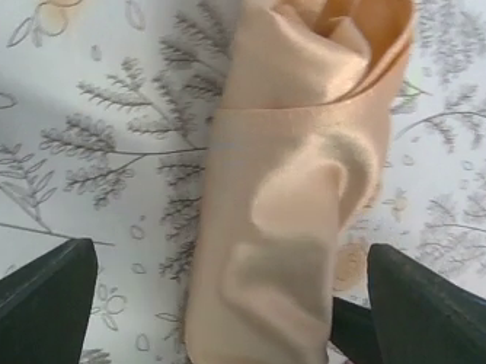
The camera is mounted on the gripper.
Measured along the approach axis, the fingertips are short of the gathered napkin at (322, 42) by 7 cm.
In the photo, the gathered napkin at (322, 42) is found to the right of the gripper.
